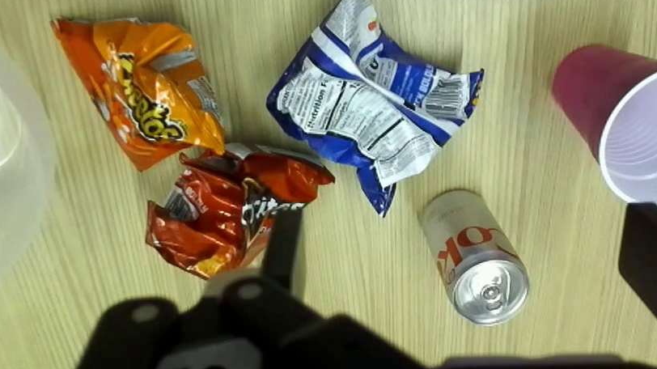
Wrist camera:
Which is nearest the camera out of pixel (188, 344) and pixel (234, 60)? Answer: Pixel (188, 344).
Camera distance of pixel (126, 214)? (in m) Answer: 0.477 m.
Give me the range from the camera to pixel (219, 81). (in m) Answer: 0.431 m.
